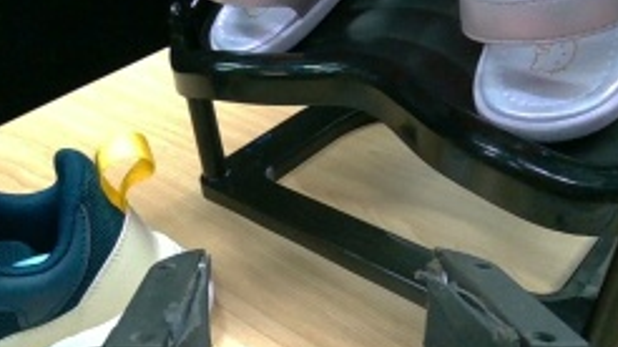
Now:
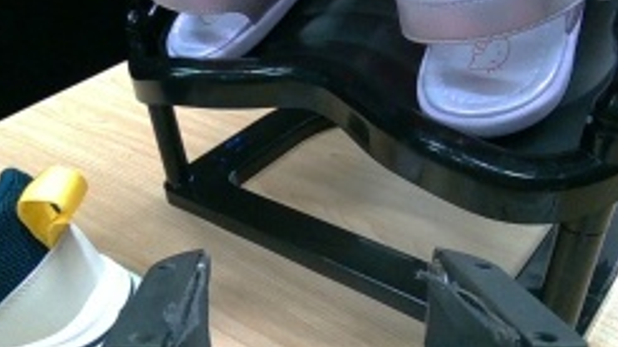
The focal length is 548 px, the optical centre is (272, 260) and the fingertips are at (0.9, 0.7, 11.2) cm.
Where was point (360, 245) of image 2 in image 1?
[398, 245]
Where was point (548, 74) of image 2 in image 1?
out of view
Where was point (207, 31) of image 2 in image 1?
[252, 24]
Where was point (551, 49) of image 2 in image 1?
out of view
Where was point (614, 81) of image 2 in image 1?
out of view
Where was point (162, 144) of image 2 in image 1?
[199, 138]
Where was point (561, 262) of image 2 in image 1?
out of view
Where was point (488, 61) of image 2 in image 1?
[552, 62]
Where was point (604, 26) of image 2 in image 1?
out of view
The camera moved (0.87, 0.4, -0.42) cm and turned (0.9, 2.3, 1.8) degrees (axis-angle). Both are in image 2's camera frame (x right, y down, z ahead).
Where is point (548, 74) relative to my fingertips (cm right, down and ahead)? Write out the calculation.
In image 1: out of view, so can't triangulate
Depth ~ 18.8 cm
Right of the camera ~ 9.6 cm
Down from the camera ~ -6.5 cm
From the fingertips = (right, down, depth) - fingertips = (9.6, -6.5, 18.8) - (0.9, 0.7, 11.2) = (8.7, -7.2, 7.6) cm
Between the fingers? no
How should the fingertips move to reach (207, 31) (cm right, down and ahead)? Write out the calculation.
In image 1: (252, 24)
Lens distortion: small
Corrected for the turn = (252, 24) rotated by (-0.9, -2.3, -1.8) degrees = (223, 35)
Parallax in x = 223 - 207 = 16 px
Pixels from centre = 223 - 272 = -49 px
Depth = (focal length * move right - pixels from centre * move ahead) / parallax = (548 * 0.87 - (-49) * (-0.42)) / 16 = (476.76 - 20.58) / 16 = 456.18 / 16 = 28.5 cm
Right of the camera = (x - centre x) * depth / focal length = (207 - 272) * 28.5 / 548 = -3.4 cm
Down from the camera = (y - centre y) * depth / focal length = (31 - 260) * 28.5 / 548 = -11.9 cm
From the fingertips = (right, down, depth) - fingertips = (-3.4, -11.9, 28.5) - (0.9, 0.7, 11.2) = (-4.3, -12.6, 17.3) cm
Between the fingers? no
